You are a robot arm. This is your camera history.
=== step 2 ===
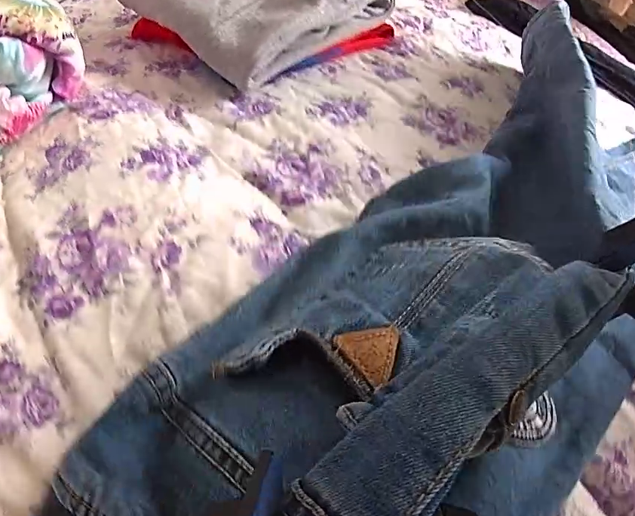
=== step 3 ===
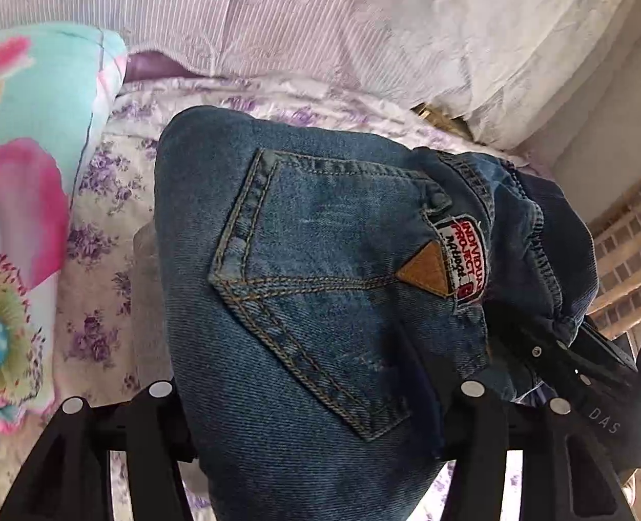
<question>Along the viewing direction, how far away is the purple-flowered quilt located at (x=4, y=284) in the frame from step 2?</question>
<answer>212 millimetres.</answer>
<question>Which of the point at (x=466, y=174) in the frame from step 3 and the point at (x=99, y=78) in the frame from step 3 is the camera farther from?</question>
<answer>The point at (x=99, y=78) in the frame from step 3.</answer>
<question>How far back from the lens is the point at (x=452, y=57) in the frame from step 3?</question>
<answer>370 millimetres.</answer>
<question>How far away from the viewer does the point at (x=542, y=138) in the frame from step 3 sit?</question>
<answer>621 millimetres.</answer>
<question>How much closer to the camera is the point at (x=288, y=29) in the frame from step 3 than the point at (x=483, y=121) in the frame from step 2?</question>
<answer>73 millimetres.</answer>
